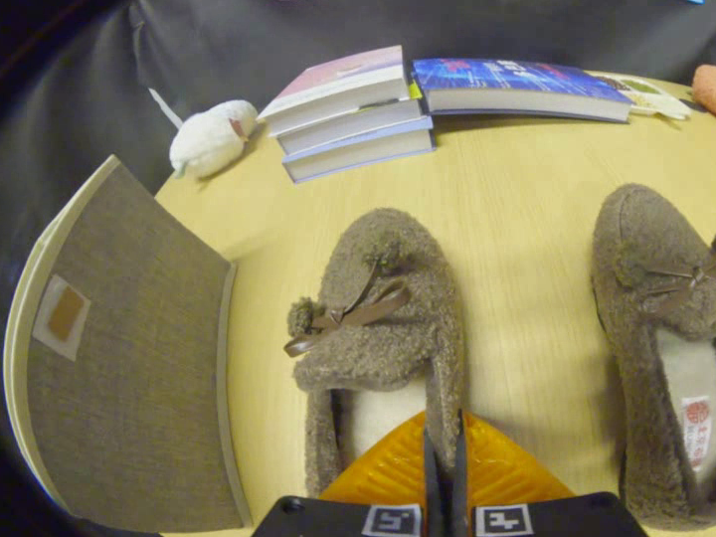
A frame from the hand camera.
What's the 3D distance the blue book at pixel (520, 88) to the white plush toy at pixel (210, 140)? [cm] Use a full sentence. A straight line from the blue book at pixel (520, 88) to the white plush toy at pixel (210, 140) would be 42.9 centimeters long.
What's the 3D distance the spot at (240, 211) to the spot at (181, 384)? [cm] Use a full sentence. A straight line from the spot at (240, 211) to the spot at (181, 384) would be 26.1 centimeters long.
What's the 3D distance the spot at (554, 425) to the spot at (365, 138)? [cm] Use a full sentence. A straight line from the spot at (554, 425) to the spot at (365, 138) would be 34.0 centimeters long.
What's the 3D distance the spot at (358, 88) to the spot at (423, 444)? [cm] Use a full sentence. A straight line from the spot at (358, 88) to the spot at (423, 444) would be 34.5 centimeters long.
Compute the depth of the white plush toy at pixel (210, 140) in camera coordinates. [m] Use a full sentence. The distance from the camera to the white plush toy at pixel (210, 140) is 0.430 meters.
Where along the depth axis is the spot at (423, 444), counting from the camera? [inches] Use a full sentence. In camera coordinates, the spot at (423, 444) has a depth of 4.1 inches.
